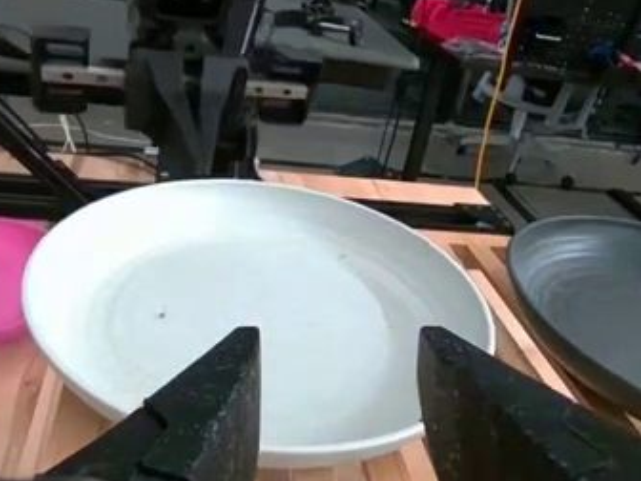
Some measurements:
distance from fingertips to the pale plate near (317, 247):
22.7 cm
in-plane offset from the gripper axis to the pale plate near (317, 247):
right 0.4 cm / down 6.4 cm
